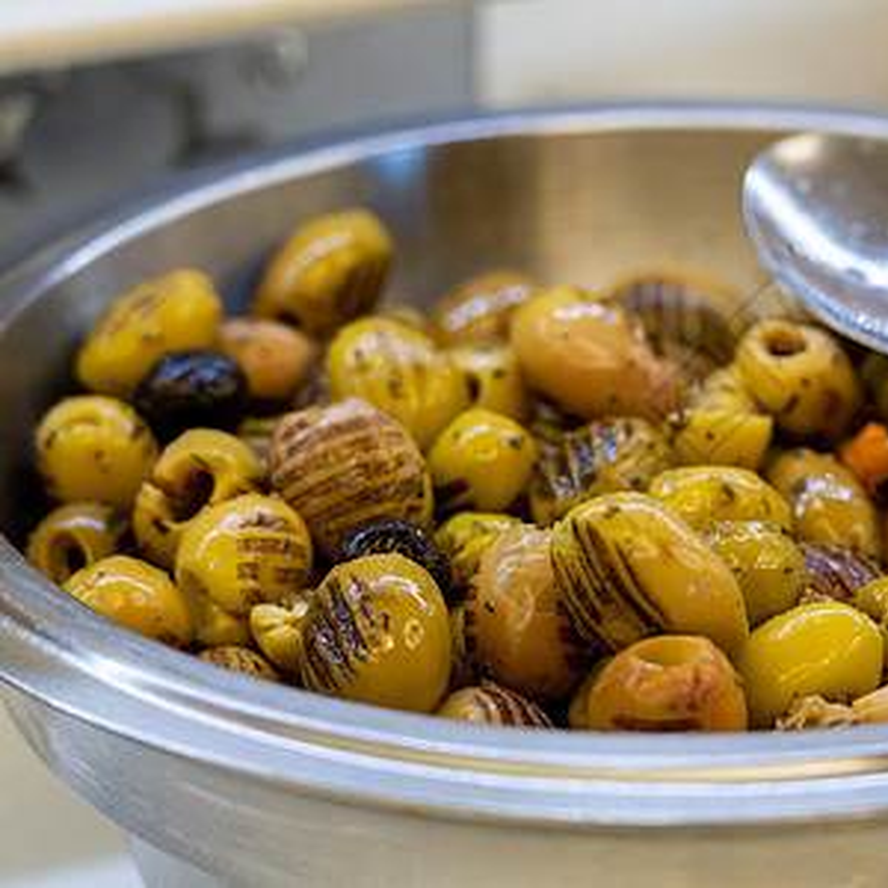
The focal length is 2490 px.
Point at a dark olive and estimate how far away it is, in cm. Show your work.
Position in the image: (193, 392)
Endpoints: (134, 401), (247, 386)
Size in pixels = √((247 - 134)² + (401 - 386)²) = 114 px
True size ≈ 1.8 cm
Depth = focal length · true size / size in pixels = 2490 · 1.8 / 114 = 39.3 cm
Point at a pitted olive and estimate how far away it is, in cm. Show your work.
Position in the image: (643, 575)
Endpoints: (555, 534), (747, 623)
Size in pixels = √((747 - 555)² + (623 - 534)²) = 212 px
True size ≈ 2.7 cm
Depth = focal length · true size / size in pixels = 2490 · 2.7 / 212 = 31.7 cm
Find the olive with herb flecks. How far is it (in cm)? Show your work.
Position in the image: (380, 634)
Endpoints: (333, 569), (430, 708)
Size in pixels = √((430 - 333)² + (708 - 569)²) = 169 px
True size ≈ 2.2 cm
Depth = focal length · true size / size in pixels = 2490 · 2.2 / 169 = 32.4 cm
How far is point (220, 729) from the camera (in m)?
0.286
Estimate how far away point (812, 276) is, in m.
0.415
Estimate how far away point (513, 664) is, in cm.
33.1
